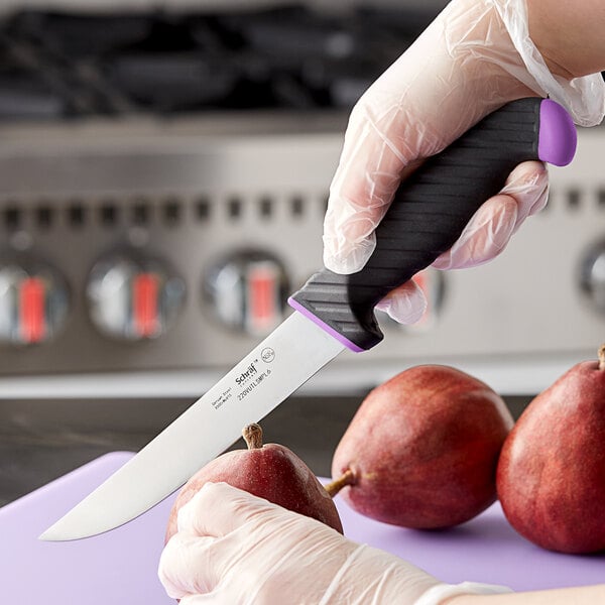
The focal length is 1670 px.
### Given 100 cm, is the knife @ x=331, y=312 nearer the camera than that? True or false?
True

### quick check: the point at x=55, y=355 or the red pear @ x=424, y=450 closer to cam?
red pear @ x=424, y=450

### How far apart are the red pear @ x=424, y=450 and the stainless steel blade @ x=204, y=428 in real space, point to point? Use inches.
3.9

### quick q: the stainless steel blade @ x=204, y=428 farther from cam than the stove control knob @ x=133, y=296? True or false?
False

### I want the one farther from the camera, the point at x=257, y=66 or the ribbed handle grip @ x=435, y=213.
point at x=257, y=66

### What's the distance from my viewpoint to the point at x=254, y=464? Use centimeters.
64.9

